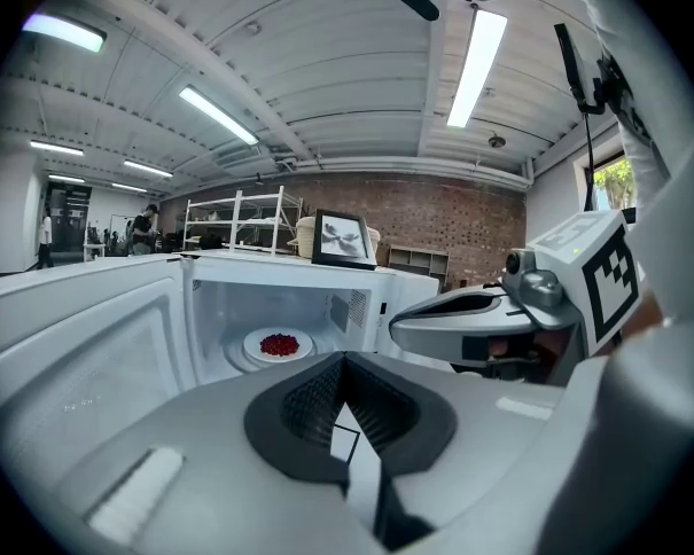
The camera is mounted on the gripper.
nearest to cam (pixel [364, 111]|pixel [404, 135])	pixel [364, 111]
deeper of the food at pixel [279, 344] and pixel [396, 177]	pixel [396, 177]
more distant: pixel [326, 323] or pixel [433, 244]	pixel [433, 244]
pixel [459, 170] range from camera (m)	2.03
